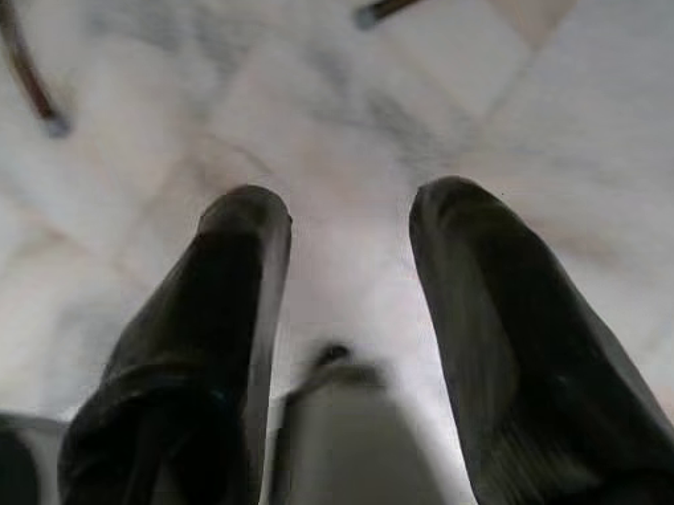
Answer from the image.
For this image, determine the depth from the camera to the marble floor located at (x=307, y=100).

65.8 cm.

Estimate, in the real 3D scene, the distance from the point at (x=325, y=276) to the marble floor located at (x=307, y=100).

21.9 cm.

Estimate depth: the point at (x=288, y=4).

66.2 cm.

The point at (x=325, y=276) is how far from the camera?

66.0 cm.

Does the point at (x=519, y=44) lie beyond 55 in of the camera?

Nope.

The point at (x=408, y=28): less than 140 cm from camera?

Yep.

